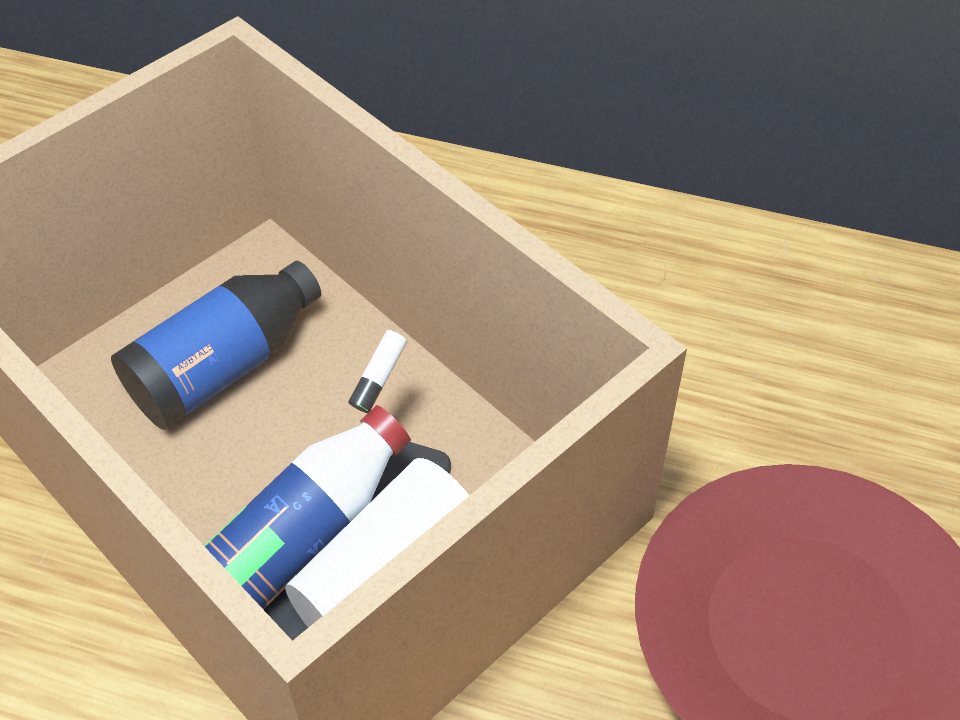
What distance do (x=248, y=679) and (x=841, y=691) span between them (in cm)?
33.0

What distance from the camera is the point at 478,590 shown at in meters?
0.629

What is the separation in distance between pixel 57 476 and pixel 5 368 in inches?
3.92

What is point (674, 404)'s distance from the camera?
0.676 metres

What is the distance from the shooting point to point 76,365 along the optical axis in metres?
0.845

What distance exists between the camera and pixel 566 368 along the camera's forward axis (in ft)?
2.354

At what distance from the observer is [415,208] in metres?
0.744

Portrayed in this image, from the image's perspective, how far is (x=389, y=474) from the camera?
2.561 ft

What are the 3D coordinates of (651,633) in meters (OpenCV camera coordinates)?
(0.097, 0.155, 0.708)

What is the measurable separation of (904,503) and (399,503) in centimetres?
30.8

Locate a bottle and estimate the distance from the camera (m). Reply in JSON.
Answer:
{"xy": [213, 342], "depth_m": 0.790}

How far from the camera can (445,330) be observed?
0.810 metres

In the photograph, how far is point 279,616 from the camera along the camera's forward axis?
0.722m

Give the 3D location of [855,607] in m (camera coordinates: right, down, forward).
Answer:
(0.220, 0.145, 0.731)

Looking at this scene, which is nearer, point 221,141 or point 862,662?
point 862,662

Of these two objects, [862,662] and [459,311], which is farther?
[459,311]

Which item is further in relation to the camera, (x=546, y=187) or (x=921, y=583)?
(x=546, y=187)

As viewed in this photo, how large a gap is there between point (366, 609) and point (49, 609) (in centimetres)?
28.0
